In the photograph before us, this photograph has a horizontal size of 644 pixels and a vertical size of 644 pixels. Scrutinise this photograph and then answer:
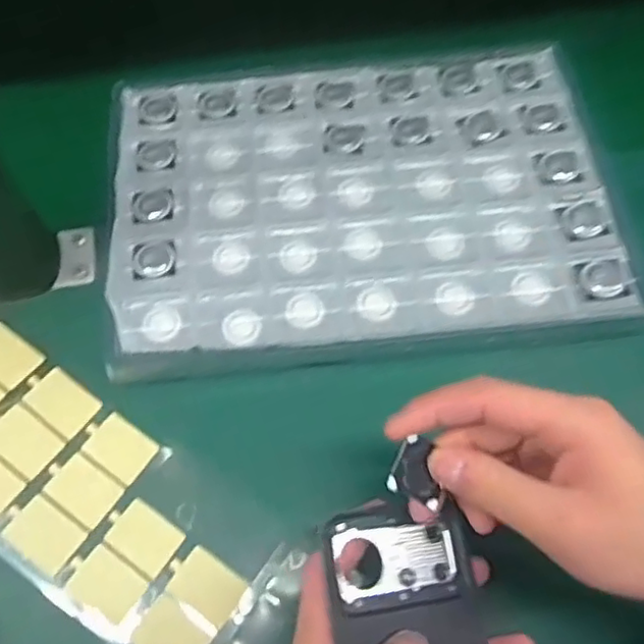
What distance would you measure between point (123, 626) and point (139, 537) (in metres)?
0.043

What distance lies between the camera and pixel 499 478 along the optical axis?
25.6cm

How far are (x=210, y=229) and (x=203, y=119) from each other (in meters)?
0.097

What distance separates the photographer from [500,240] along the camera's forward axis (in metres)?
0.398

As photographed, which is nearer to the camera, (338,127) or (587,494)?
(587,494)

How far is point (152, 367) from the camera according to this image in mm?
351

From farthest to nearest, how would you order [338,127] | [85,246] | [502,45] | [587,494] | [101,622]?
[502,45]
[338,127]
[85,246]
[101,622]
[587,494]

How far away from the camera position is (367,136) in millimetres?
437

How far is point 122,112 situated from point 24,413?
0.225 metres

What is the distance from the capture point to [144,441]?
1.133 ft

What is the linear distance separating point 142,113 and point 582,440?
1.162 ft

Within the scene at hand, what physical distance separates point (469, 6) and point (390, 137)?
706mm

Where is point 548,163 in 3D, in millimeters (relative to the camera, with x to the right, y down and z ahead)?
(144, -100, 429)

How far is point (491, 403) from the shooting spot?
0.850 feet

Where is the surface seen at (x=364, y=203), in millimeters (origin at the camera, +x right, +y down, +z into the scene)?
(25, -73, 406)

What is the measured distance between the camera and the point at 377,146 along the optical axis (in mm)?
433

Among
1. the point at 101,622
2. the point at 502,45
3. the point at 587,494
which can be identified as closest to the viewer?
the point at 587,494

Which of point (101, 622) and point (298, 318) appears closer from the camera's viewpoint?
point (101, 622)

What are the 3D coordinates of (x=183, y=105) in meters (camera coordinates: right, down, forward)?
(-0.099, -0.151, 0.453)

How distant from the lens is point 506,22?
1.016 m

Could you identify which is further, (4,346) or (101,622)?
(4,346)

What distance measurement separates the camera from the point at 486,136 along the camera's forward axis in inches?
17.33

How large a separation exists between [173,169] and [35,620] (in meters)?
0.278
